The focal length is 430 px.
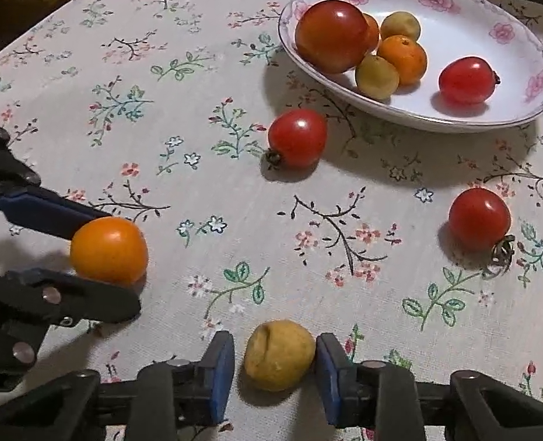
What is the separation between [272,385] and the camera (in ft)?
0.47

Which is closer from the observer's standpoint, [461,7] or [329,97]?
[329,97]

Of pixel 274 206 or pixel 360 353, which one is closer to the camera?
pixel 360 353

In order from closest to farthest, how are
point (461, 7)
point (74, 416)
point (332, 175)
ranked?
1. point (74, 416)
2. point (332, 175)
3. point (461, 7)

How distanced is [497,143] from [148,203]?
0.662ft

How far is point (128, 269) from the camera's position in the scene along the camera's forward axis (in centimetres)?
17.1

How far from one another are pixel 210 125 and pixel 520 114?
18.1cm

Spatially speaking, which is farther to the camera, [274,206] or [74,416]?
[274,206]

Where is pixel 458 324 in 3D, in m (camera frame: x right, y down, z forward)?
(0.080, 0.044, 0.171)

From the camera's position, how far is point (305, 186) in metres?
0.22

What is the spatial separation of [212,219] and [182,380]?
0.11 m

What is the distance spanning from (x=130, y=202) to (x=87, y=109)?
0.293 feet

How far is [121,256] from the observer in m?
0.17

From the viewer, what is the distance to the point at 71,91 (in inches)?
10.65

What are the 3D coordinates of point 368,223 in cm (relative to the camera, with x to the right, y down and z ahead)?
(4.6, 0.1, 20.4)

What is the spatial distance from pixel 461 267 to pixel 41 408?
0.579 feet

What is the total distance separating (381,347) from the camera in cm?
16.8

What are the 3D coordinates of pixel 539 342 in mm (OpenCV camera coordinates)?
(119, 53, 161)

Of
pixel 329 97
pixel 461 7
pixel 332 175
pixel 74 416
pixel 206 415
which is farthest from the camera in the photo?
pixel 461 7

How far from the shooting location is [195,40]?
0.30 m

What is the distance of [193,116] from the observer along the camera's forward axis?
25.4 centimetres

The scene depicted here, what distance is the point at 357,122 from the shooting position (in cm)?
24.6

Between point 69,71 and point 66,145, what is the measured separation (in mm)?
86
